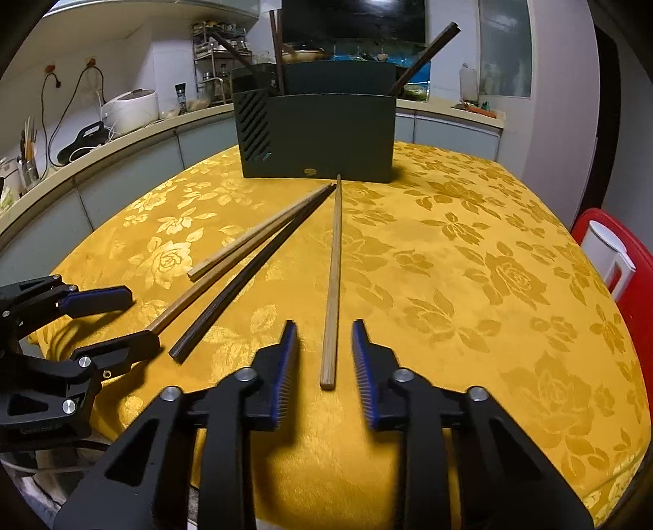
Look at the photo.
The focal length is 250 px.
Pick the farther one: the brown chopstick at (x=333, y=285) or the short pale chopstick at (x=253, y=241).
short pale chopstick
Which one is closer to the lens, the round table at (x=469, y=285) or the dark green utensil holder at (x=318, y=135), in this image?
round table
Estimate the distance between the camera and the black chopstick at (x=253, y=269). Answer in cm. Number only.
17.2
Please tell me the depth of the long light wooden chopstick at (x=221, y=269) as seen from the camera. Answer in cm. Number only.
17.1
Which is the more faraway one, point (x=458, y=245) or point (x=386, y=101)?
point (x=386, y=101)
